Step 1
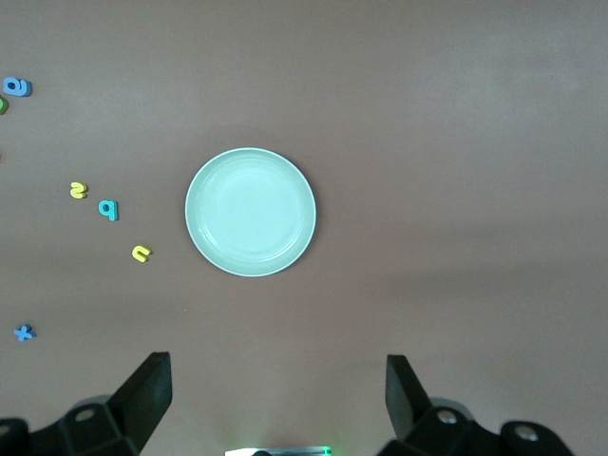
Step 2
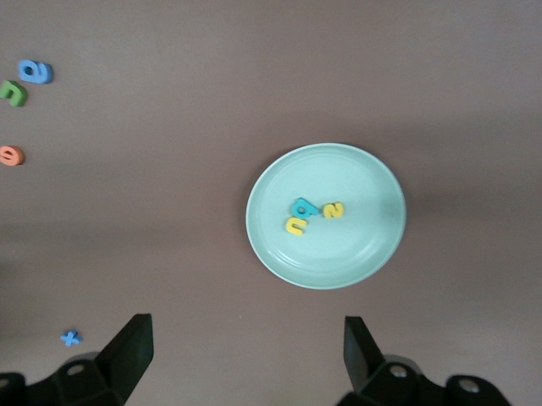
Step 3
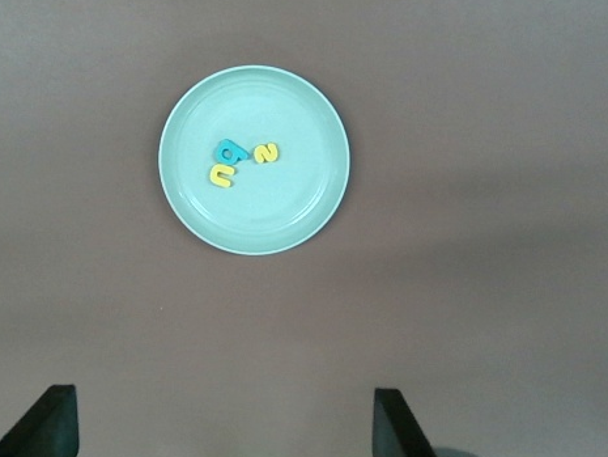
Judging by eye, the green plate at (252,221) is 22.0 inches from the camera.
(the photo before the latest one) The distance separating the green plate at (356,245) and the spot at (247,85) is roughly 9.8 inches.
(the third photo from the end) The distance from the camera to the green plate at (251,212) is 22.7 inches.
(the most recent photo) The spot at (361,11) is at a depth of 20.1 inches.
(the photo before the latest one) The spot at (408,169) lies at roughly 16.1 inches from the camera.
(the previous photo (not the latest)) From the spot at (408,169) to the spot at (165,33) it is 13.0 inches.
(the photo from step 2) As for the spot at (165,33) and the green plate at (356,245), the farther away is the green plate at (356,245).
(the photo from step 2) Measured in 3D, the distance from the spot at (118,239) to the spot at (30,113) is 7.6 inches.
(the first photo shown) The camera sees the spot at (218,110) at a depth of 21.6 inches.
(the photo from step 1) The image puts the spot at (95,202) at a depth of 22.8 inches.
